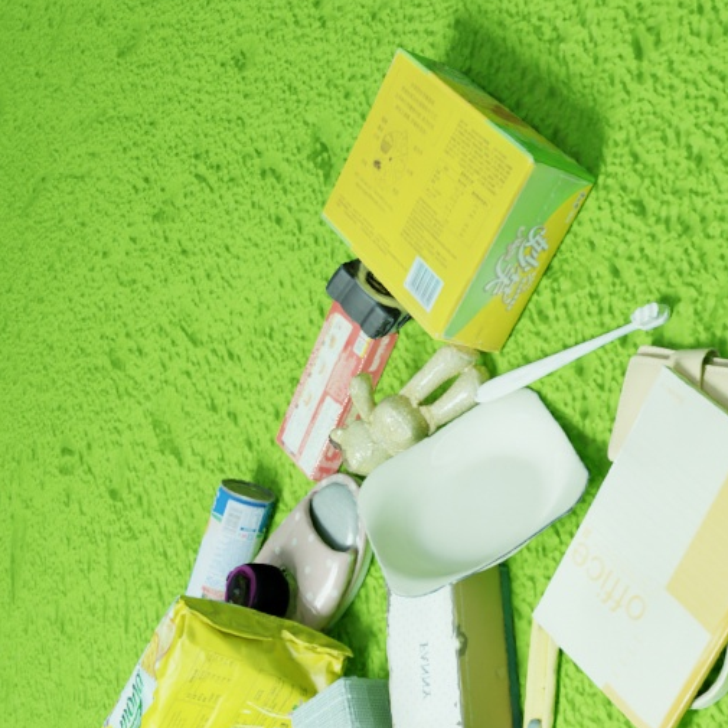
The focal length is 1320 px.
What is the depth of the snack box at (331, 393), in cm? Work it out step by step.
Edges: (363, 330), (299, 469)
True size ≈ 13.5 cm
Size in the image = √((363 - 299)² + (469 - 330)²) = 153 px
Depth = focal length × true size / size in the image = 1320 × 13.5 / 153 = 116.5 cm
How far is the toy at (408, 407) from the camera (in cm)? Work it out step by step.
Edges: (332, 444), (477, 351)
True size ≈ 13.8 cm
Size in the image = √((477 - 332)² + (444 - 351)²) = 172 px
Depth = focal length × true size / size in the image = 1320 × 13.8 / 172 = 105.9 cm
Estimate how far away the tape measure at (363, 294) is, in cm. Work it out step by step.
Edges: (338, 267), (397, 331)
True size ≈ 7.2 cm
Size in the image = √((397 - 338)² + (331 - 267)²) = 87 px
Depth = focal length × true size / size in the image = 1320 × 7.2 / 87 = 109.2 cm
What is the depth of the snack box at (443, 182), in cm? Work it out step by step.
Edges: (503, 105), (393, 298)
True size ≈ 17.5 cm
Size in the image = √((503 - 393)² + (298 - 105)²) = 222 px
Depth = focal length × true size / size in the image = 1320 × 17.5 / 222 = 104.1 cm
